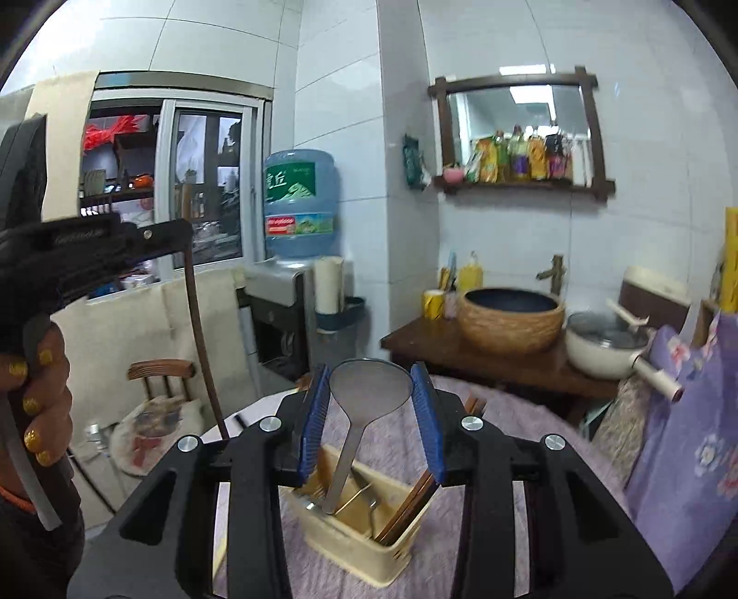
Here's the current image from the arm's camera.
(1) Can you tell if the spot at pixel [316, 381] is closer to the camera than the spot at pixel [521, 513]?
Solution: Yes
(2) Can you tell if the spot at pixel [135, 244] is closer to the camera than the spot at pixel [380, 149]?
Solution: Yes
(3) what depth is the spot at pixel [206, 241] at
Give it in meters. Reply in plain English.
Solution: Close to 0.968 m.
